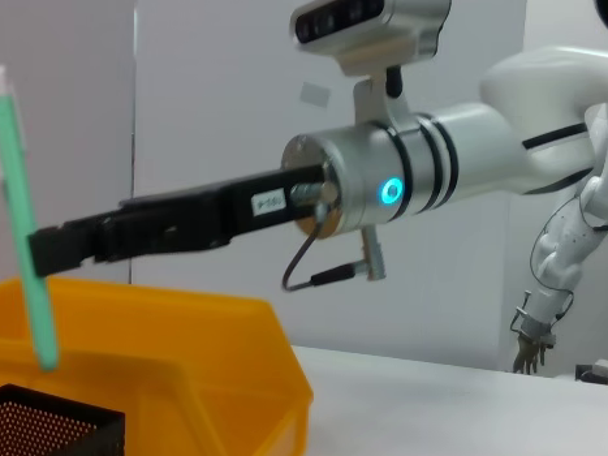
The spot at 462,305 has a depth from the camera of 81 cm.
Measured in 3D, the distance from the spot at 481,57 to the spot at 296,451 is 44 cm.
The estimated depth of the spot at 518,405 from the camera is 68 cm.
The distance separating the spot at 262,115 and the spot at 496,418 is roughly 38 cm.
Seen from the camera, the spot at 296,451 lies at a depth of 50 cm.
Relative to the camera, the spot at 496,418 sits at a depth of 66 cm.
